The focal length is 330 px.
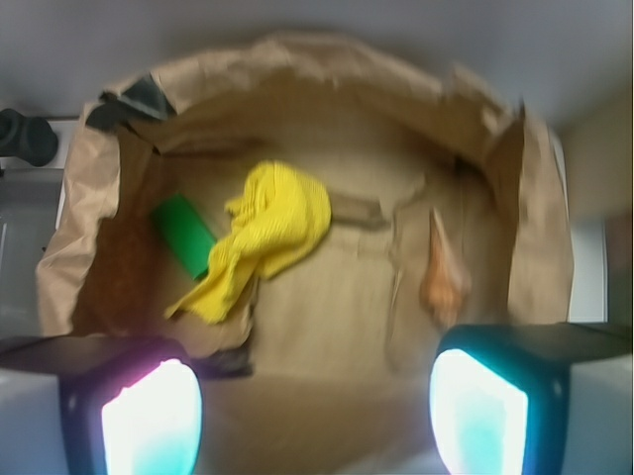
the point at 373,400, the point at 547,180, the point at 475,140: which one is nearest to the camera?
the point at 547,180

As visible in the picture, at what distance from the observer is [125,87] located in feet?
0.498

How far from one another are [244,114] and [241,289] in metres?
0.125

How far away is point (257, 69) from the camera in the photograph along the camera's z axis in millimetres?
164

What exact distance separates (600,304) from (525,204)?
18.5 centimetres

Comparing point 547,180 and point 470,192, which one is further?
point 470,192

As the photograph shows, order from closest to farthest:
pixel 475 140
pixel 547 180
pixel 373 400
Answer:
pixel 547 180, pixel 475 140, pixel 373 400

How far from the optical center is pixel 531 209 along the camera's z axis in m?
0.140

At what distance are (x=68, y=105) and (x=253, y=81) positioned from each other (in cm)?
21.4

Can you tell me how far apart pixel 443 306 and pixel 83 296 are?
210 millimetres

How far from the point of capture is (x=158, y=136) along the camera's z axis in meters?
0.221

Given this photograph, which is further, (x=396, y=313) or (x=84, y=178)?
(x=396, y=313)

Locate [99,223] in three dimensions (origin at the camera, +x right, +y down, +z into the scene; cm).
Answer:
(-9.3, -0.9, 14.6)

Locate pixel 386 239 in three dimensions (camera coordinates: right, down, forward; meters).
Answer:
(0.066, -0.002, 0.251)

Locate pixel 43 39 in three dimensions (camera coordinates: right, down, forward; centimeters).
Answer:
(-17.8, -14.0, 20.1)

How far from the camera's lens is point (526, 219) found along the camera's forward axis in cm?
14.0

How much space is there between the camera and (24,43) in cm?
20.4

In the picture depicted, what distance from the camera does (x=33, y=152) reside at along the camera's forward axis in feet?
0.881

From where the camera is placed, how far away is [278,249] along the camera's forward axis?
0.763ft

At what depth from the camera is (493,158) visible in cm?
17.8

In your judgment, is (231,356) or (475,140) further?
(231,356)

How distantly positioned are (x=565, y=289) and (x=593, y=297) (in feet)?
0.511

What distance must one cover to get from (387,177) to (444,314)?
0.110m
